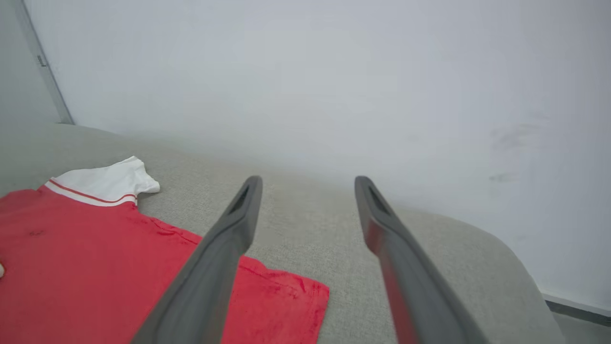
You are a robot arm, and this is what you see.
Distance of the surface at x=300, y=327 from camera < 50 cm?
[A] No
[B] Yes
B
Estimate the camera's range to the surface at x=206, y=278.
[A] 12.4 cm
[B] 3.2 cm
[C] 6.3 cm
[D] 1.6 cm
C
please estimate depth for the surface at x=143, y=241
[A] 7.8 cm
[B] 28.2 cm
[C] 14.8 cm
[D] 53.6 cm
B
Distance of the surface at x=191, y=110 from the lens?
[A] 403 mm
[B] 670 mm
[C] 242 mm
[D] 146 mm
B
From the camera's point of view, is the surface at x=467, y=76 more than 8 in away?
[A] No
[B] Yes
B
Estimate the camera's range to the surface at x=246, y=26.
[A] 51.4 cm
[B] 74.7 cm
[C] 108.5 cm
A
